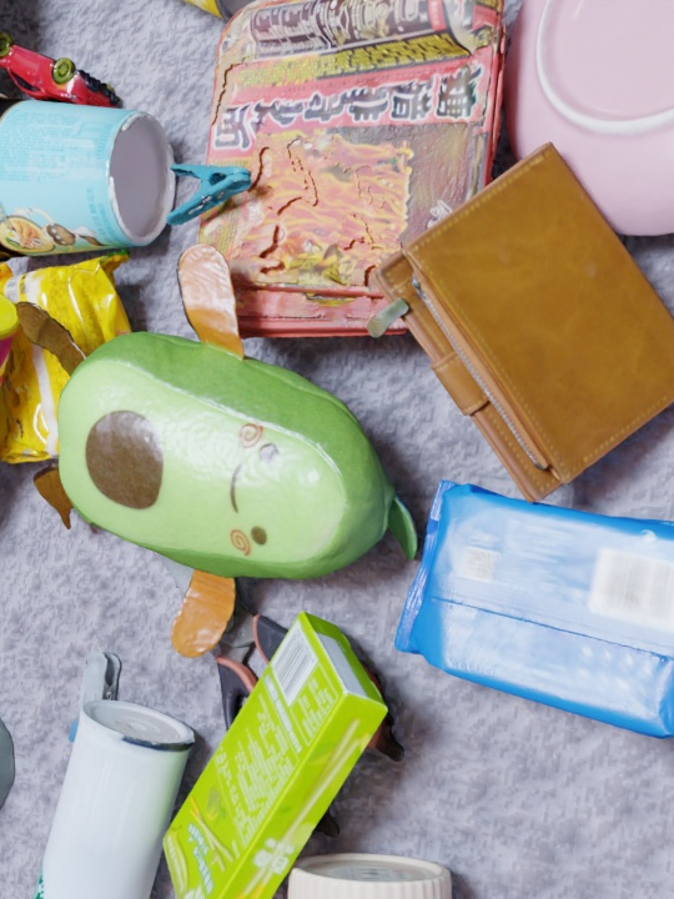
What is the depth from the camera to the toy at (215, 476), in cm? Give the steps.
Edge pixels: (20, 301), (213, 646)
Actual size parallel to the image plane ≈ 21.0 cm
Size in pixels = √((213 − 20)² + (646 − 301)²) = 395 px
Focal length ≈ 1150 px
Depth = focal length × actual size / size in pixels = 1150 × 21.0 / 395 = 61.1 cm
